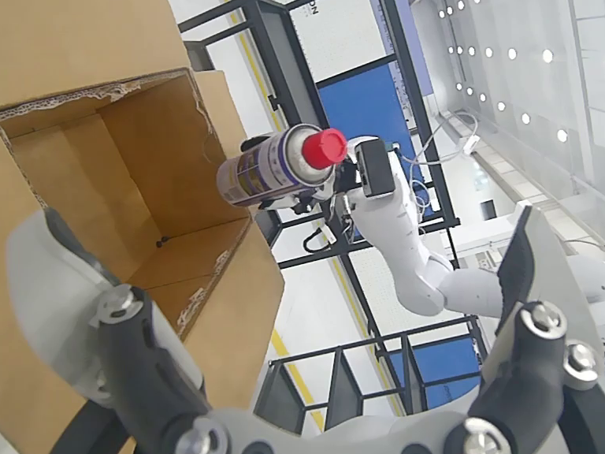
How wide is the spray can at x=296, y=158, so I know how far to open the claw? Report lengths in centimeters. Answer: 6.1
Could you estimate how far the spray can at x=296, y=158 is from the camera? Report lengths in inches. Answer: 14.1
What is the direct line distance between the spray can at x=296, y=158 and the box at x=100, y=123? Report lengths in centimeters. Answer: 34.5
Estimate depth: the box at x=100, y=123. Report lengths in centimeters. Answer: 52.2
